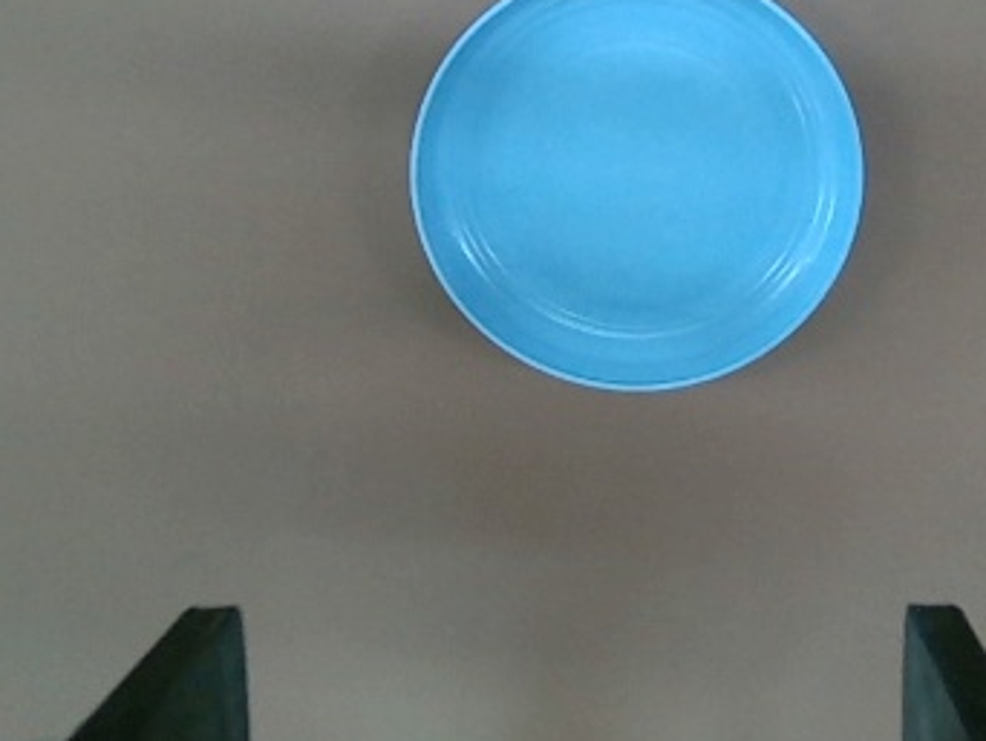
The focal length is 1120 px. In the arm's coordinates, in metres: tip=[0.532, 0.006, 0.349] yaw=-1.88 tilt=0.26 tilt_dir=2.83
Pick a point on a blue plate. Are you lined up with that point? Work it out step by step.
Blue plate: at (635, 160)
Going straight down, the gripper lands at: (623, 81)
Gap right in the picture: about 0.005 m
Gap up in the picture: about -0.035 m
Picture right, in the arm's axes = (cos(yaw), sin(yaw)) = (cos(-1.88), sin(-1.88)) = (-0.304, -0.953)
Picture up, in the arm's axes = (-sin(yaw), cos(yaw)) = (0.953, -0.304)
Move = gap right * picture right + gap up * picture up = 0.005 * (-0.304, -0.953) + (-0.035) * (0.953, -0.304) = (-0.035, 0.006) m
Target = tip + move = (0.532, 0.006) + (-0.035, 0.006) = (0.497, 0.012) m
Distance to move = sqrt((-0.035)^2 + 0.006^2) = 0.036 m
Lined up (within 0.02 m)? 0.036 >= 0.02, so no
